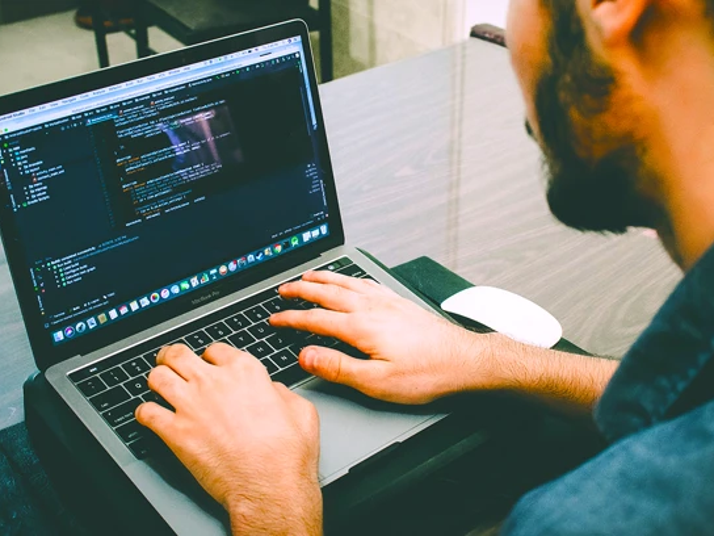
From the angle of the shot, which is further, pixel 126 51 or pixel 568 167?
pixel 126 51

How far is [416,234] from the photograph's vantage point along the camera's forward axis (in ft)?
3.92

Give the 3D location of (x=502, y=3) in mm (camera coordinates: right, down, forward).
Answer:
(453, -826, 2609)

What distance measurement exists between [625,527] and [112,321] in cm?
61

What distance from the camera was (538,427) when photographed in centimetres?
89

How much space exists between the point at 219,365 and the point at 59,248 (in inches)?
7.9

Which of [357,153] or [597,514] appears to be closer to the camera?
[597,514]

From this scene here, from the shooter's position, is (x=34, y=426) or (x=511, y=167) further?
(x=511, y=167)

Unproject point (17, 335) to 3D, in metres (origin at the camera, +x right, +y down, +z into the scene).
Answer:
(-0.41, 0.08, 1.01)

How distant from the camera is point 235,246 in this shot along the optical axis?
97 cm

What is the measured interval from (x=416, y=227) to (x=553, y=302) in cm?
24

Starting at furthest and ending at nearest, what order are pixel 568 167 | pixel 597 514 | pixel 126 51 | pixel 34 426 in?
pixel 126 51, pixel 34 426, pixel 568 167, pixel 597 514

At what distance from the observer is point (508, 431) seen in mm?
854

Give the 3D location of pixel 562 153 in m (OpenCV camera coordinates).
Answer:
(0.17, -0.10, 0.71)

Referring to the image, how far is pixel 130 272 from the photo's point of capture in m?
0.91

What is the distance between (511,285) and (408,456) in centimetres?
37

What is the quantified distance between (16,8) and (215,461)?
4.20 meters

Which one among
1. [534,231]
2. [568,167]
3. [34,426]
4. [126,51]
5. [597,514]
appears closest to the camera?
[597,514]

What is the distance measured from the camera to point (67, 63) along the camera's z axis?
3.87 m

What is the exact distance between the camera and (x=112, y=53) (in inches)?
156

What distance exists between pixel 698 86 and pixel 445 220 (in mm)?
691

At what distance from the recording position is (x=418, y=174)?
1.34 metres

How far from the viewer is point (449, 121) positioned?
1.48m
